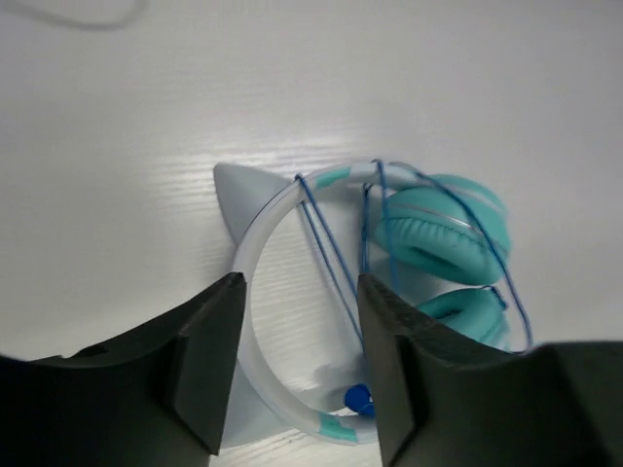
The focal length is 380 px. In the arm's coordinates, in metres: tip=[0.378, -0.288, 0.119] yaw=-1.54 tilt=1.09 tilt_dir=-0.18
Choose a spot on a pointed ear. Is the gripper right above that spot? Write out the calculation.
Pointed ear: pixel (245, 189)
Going straight down, the gripper lands at: (245, 288)
Gap right in the image ≈ -0.003 m
Gap up in the image ≈ 0.064 m
Image right, in the arm's axes = (cos(yaw), sin(yaw)) = (cos(-1.54), sin(-1.54)) = (0.031, -1.000)
Image up, in the arm's axes = (-sin(yaw), cos(yaw)) = (1.000, 0.031)
Move = gap right · image right + gap up · image up = -0.003 · (0.031, -1.000) + 0.064 · (1.000, 0.031) = (0.064, 0.005) m
Goal = tip + move = (0.378, -0.288) + (0.064, 0.005) = (0.442, -0.283) m
Distance to move = √(0.064² + 0.005²) = 0.064 m
Lined up (within 0.02 m)? 0.064 ≥ 0.02, so no
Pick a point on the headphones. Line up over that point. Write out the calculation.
Headphones: pixel (442, 224)
Going straight down, the gripper lands at: (245, 288)
Gap right in the image ≈ 0.099 m
Gap up in the image ≈ 0.036 m
Image right, in the arm's axes = (cos(yaw), sin(yaw)) = (cos(-1.54), sin(-1.54)) = (0.031, -1.000)
Image up, in the arm's axes = (-sin(yaw), cos(yaw)) = (1.000, 0.031)
Move = gap right · image right + gap up · image up = 0.099 · (0.031, -1.000) + 0.036 · (1.000, 0.031) = (0.039, -0.098) m
Goal = tip + move = (0.378, -0.288) + (0.039, -0.098) = (0.417, -0.386) m
Distance to move = √(0.039² + (-0.098)²) = 0.105 m
Lined up to begin with (within 0.02 m)? 0.105 ≥ 0.02, so no
